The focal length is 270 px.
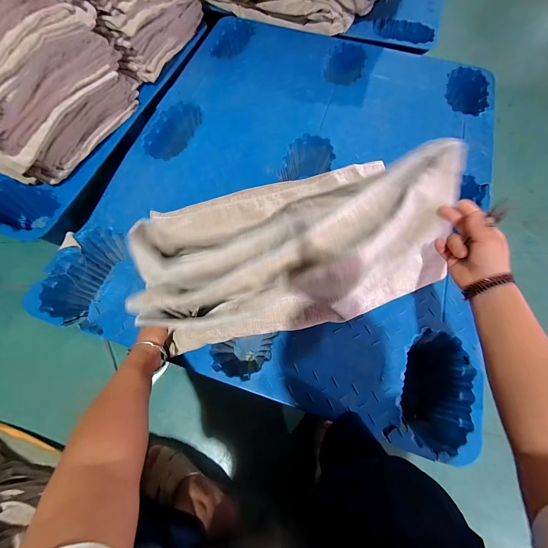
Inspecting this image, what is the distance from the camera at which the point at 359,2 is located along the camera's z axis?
2.922 feet

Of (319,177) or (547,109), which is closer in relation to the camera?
(319,177)

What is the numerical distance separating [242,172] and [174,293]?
432mm

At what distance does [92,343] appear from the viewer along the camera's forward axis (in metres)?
0.731

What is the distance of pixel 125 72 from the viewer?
80.9cm

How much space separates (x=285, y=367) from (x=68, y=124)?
794 mm

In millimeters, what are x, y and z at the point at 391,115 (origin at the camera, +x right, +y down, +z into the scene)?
(363, -487, 836)

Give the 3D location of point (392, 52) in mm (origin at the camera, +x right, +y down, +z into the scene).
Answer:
(409, -764, 936)

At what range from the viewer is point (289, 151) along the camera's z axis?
2.583 ft

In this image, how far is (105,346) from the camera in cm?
72.1

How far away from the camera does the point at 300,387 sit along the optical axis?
56.0cm

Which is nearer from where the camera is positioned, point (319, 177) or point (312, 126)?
point (319, 177)

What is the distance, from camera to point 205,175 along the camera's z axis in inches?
29.31

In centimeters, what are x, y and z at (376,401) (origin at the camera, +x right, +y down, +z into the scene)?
(20.7, 25.9, 55.1)

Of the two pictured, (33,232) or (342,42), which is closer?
(33,232)

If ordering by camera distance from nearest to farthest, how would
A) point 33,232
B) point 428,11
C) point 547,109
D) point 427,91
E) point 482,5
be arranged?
1. point 33,232
2. point 427,91
3. point 428,11
4. point 547,109
5. point 482,5

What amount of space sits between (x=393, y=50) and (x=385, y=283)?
3.037 ft

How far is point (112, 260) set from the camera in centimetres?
77.4

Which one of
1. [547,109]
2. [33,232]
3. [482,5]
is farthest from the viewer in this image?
[482,5]

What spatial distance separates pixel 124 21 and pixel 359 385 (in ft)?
3.486

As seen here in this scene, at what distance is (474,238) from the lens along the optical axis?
1.307 ft

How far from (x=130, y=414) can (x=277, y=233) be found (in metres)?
0.319

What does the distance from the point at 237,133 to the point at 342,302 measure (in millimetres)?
596
